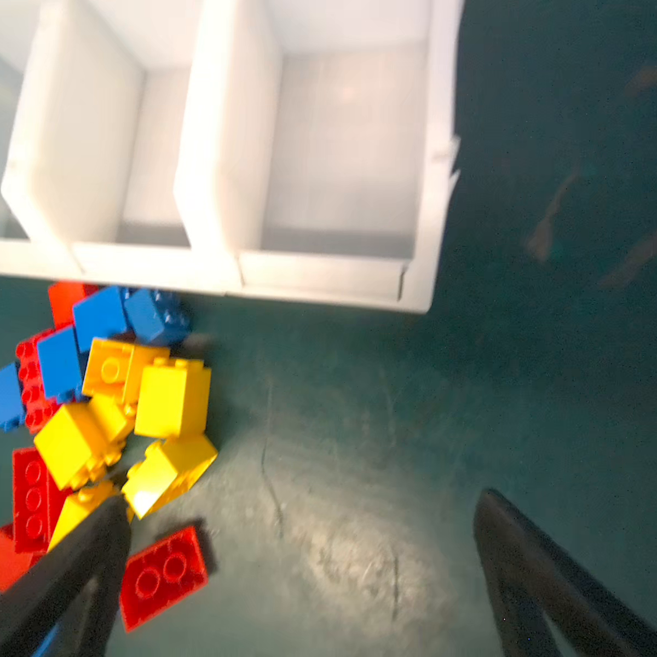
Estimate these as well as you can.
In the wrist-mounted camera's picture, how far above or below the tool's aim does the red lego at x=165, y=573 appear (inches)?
5.7 down

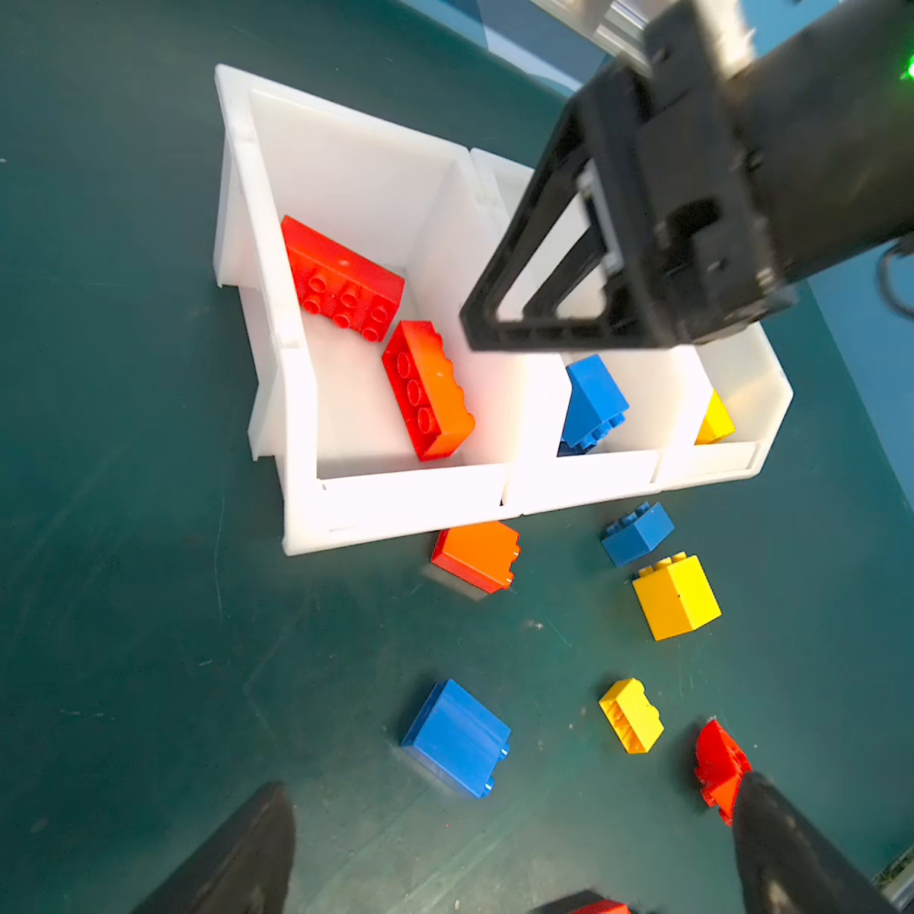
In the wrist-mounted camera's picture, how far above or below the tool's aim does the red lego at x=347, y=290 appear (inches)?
2.2 up

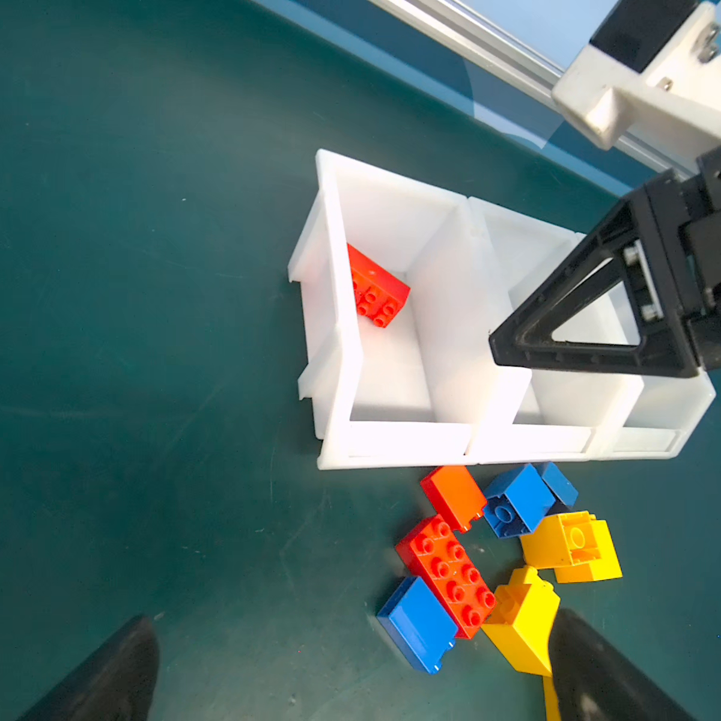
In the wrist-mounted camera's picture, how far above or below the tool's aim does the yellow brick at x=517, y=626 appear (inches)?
5.5 down

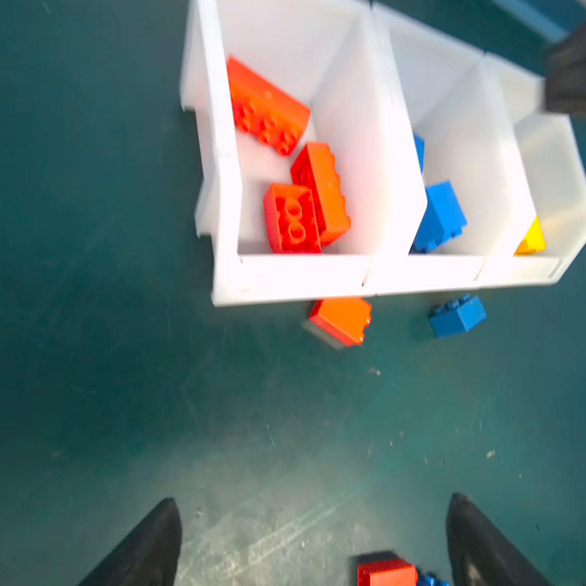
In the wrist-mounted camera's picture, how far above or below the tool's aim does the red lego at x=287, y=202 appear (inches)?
1.8 up

